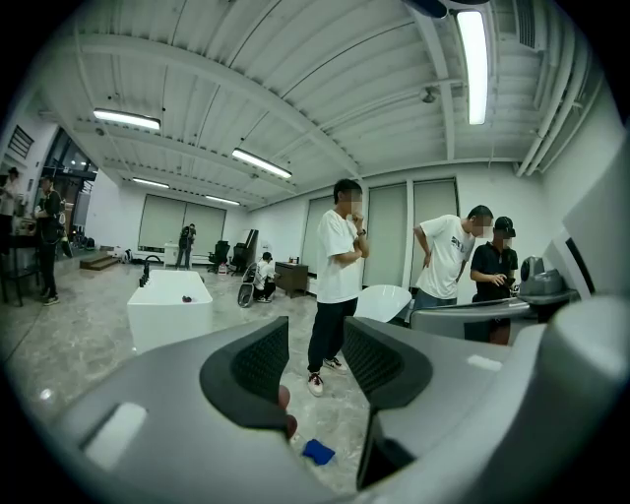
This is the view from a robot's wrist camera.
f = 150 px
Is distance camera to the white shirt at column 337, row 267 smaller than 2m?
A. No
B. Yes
B

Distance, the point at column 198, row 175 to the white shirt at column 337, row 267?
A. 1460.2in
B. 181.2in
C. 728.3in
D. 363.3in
B

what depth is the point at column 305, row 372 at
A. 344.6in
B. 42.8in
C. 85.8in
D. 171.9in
B

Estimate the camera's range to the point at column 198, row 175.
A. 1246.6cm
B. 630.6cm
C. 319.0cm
C

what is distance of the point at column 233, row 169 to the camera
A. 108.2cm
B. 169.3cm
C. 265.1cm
C

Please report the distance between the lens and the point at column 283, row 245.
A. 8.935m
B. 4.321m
B

